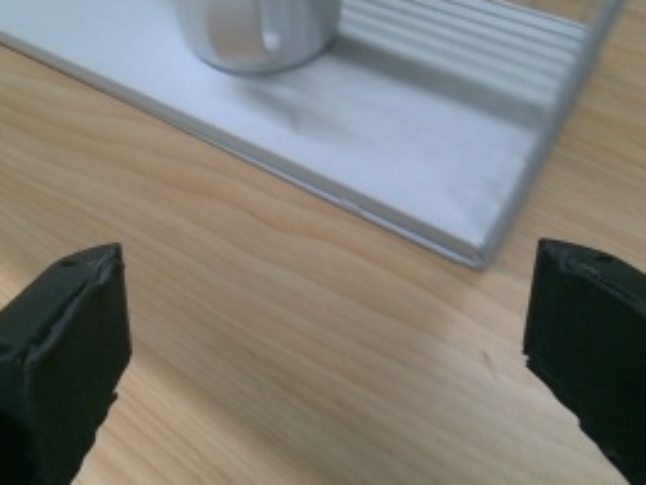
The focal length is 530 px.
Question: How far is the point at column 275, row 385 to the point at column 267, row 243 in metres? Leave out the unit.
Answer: 0.06

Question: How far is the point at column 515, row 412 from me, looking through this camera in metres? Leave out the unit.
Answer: 0.19

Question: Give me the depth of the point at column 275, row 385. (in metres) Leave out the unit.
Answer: 0.19

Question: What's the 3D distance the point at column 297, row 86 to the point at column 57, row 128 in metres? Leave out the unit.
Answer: 0.12

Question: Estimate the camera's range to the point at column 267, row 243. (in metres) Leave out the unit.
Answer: 0.23

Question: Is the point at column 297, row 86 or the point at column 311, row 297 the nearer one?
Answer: point at column 311, row 297

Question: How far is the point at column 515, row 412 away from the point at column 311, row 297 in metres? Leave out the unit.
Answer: 0.08

